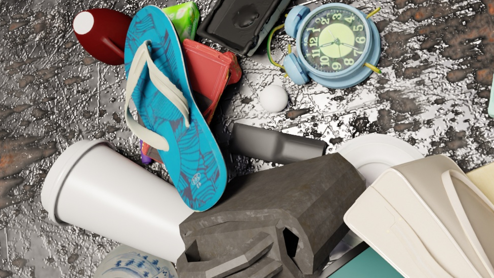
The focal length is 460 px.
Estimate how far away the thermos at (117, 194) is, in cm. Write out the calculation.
Edge pixels: (48, 171), (187, 217)
Real span across the view ≈ 20.5 cm
Span in pixels = √((187 − 48)² + (217 − 171)²) = 146 px
Distance = focal length × real span ÷ span in pixels = 460 × 20.5 ÷ 146 = 64.6 cm
